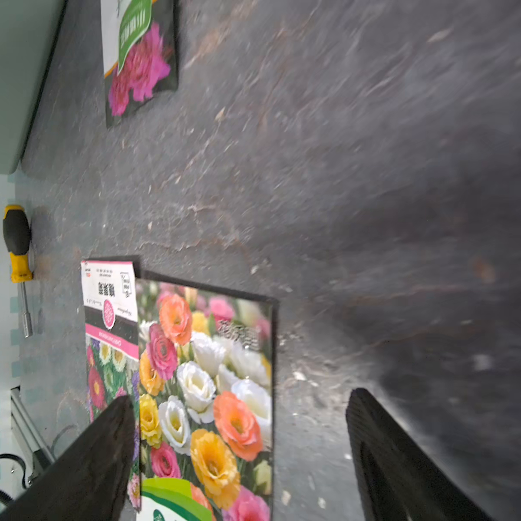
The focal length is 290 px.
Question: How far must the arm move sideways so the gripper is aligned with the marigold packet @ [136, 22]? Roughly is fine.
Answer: Left 3 in

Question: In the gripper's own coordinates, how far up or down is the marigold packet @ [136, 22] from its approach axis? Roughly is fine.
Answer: Up 5 in

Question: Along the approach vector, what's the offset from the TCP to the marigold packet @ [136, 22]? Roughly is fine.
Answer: 7 in

